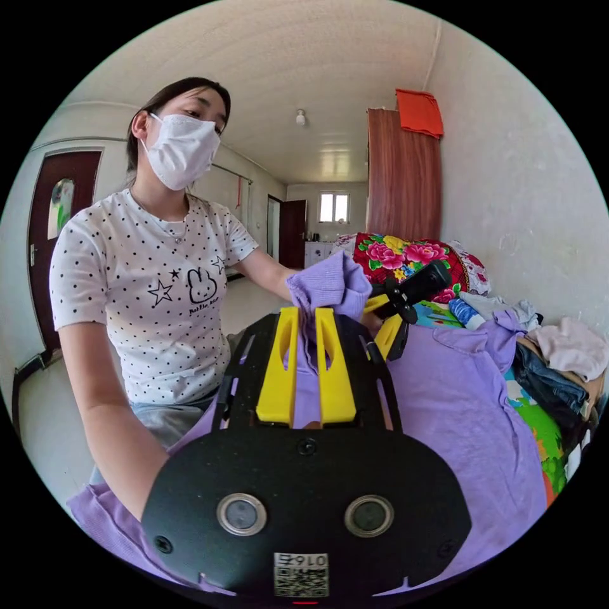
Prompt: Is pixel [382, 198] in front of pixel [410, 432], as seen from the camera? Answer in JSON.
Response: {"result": false}

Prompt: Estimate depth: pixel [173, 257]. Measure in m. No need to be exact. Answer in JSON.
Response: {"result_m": 0.3}

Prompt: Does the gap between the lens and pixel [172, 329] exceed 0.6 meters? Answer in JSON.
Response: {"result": false}

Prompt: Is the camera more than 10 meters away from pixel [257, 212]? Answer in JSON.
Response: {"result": false}

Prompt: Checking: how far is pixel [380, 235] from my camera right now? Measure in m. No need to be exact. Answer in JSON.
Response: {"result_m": 1.2}

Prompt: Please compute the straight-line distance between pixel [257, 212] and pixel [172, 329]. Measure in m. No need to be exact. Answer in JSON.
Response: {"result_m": 5.2}

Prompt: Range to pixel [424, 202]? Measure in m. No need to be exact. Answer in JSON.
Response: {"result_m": 1.4}

